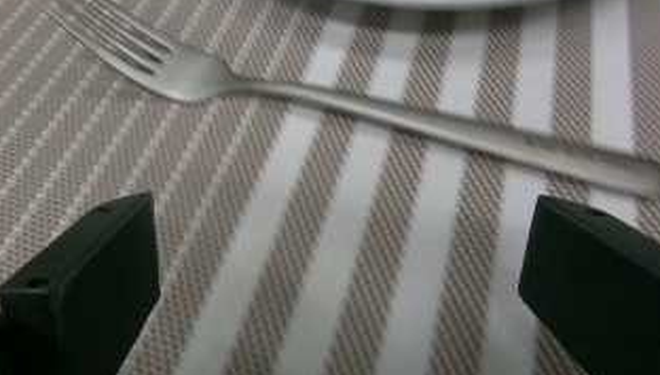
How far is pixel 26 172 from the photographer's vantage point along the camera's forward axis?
0.137 meters

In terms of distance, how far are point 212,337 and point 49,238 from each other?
0.189 ft

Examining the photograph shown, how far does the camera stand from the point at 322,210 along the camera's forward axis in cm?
12.8

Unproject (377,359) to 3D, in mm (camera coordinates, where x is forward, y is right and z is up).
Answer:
(107, 11, -40)

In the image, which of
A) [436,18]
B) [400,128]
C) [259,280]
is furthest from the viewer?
[436,18]

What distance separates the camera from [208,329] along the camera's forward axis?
11.0cm

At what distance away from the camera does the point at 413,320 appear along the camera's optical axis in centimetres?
11.1

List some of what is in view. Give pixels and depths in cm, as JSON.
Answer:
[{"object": "fork", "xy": [354, 104], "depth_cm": 14.3}, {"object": "placemat", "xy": [354, 295], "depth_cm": 11.5}]

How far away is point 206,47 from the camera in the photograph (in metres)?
0.165

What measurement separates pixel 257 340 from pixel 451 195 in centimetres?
6.5

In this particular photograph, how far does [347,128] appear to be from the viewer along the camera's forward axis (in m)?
0.143

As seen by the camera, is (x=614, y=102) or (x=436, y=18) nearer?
(x=614, y=102)

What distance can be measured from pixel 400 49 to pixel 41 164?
124mm

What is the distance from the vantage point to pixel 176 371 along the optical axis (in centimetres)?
10.5

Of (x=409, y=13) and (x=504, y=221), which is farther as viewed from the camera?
(x=409, y=13)

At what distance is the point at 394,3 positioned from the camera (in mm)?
152

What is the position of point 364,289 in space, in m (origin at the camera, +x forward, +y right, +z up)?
(0.115, 0.009, -0.025)

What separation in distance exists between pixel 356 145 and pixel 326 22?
0.057 metres
